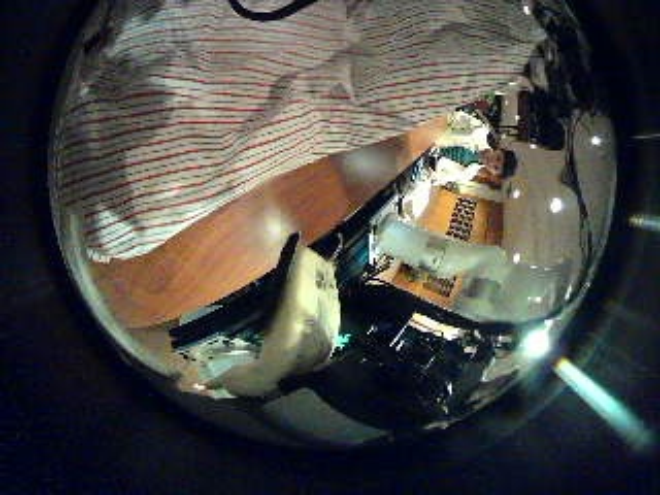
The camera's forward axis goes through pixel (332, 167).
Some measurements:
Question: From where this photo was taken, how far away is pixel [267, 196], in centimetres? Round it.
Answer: 10 cm

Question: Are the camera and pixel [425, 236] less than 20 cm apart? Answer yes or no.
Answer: no

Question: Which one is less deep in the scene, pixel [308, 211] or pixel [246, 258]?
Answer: pixel [246, 258]

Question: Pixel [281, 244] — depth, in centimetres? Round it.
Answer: 11 cm

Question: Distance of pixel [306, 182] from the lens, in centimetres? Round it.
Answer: 12 cm

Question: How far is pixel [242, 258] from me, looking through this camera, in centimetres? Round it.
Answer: 9 cm

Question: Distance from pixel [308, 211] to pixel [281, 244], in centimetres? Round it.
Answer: 4 cm

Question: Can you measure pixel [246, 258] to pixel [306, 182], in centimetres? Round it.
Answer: 7 cm

